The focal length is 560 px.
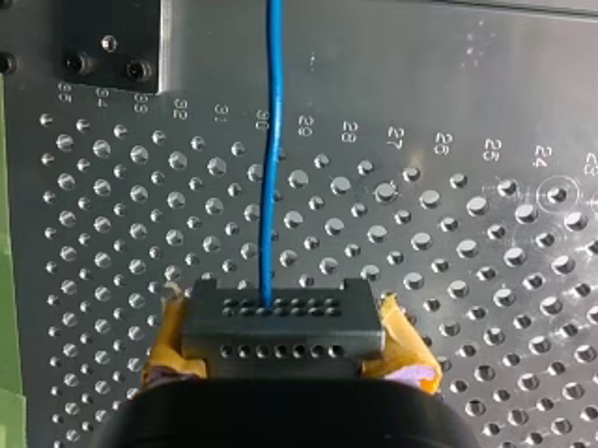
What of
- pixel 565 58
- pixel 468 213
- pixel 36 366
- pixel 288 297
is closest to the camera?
pixel 288 297

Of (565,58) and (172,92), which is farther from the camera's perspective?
(172,92)

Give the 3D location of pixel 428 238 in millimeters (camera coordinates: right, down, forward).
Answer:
(59, 6, 259)

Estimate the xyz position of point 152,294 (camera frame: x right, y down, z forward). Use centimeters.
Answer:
(-7.8, 3.7, 29.5)

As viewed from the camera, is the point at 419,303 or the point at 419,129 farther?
the point at 419,303

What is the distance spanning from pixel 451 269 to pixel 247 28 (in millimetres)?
141

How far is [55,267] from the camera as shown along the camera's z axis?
304mm

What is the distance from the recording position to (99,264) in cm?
29.7

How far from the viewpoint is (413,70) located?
0.785 ft

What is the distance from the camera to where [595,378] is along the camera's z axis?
264 mm

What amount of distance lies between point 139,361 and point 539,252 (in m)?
0.213

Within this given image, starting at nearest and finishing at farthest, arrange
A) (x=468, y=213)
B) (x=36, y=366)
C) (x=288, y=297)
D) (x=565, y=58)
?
(x=288, y=297)
(x=565, y=58)
(x=468, y=213)
(x=36, y=366)

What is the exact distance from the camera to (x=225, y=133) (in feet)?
0.860

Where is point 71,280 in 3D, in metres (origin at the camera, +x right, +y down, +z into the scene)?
(-0.124, 0.031, 0.303)

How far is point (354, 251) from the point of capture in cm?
27.0

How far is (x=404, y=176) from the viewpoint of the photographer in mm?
253

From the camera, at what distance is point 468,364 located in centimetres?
27.3

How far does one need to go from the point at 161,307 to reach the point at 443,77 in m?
0.179

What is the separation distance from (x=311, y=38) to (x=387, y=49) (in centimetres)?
3.3

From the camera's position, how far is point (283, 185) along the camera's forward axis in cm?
26.5

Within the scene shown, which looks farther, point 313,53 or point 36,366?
point 36,366

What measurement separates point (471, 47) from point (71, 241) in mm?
216

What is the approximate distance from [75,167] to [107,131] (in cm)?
2.7
